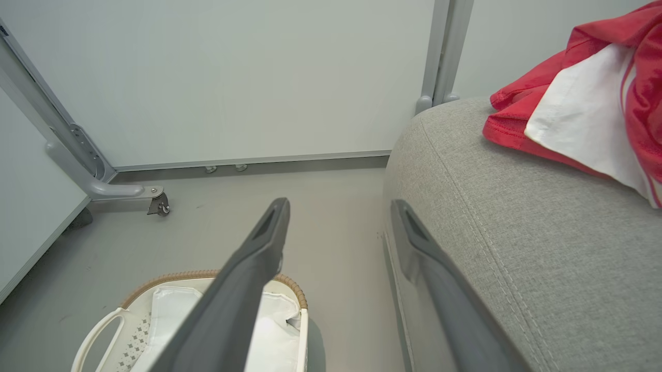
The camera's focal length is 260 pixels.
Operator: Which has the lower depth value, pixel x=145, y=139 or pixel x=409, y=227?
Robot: pixel x=409, y=227
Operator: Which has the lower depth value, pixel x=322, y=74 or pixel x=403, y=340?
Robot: pixel x=403, y=340
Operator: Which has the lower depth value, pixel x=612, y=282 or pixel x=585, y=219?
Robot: pixel x=612, y=282
